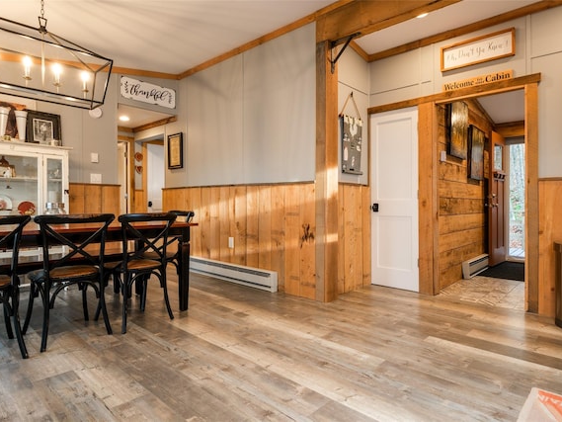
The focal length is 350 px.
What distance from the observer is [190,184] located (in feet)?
16.3

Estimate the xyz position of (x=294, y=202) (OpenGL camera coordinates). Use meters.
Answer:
(0.14, 0.09, -3.67)

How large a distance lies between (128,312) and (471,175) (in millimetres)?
4581

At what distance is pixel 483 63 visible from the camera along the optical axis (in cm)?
337

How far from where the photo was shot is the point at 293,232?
370 centimetres

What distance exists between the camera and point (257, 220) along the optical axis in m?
4.05

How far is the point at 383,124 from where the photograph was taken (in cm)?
410

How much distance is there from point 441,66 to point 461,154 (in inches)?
51.0

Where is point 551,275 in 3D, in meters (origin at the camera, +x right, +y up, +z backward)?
(2.28, -0.54, -3.02)

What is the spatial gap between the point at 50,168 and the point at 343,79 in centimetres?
335

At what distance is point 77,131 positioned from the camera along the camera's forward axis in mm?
4250

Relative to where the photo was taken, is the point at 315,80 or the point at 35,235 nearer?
the point at 35,235

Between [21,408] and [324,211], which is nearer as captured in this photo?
[21,408]

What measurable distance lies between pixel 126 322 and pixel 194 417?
1403 mm

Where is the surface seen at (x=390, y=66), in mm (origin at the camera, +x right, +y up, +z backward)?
(1236, 1629, -3989)

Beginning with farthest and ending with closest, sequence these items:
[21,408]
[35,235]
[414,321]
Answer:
[414,321] → [35,235] → [21,408]

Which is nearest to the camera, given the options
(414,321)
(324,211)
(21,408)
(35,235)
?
(21,408)

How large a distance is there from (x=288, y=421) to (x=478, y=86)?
3.35 meters

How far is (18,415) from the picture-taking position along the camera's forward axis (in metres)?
1.52

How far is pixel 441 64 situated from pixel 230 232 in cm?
296

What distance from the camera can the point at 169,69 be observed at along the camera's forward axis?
4.81m

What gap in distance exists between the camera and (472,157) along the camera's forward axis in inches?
194

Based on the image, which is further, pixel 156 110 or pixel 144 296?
pixel 156 110
